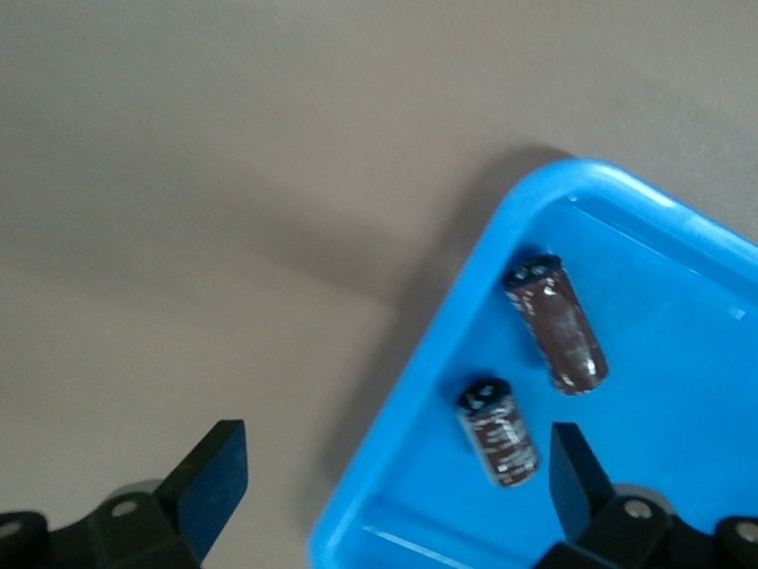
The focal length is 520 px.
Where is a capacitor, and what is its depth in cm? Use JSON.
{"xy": [500, 432], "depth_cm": 24.5}
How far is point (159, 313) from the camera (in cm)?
25.8
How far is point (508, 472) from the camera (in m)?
0.249
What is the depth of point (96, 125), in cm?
23.1
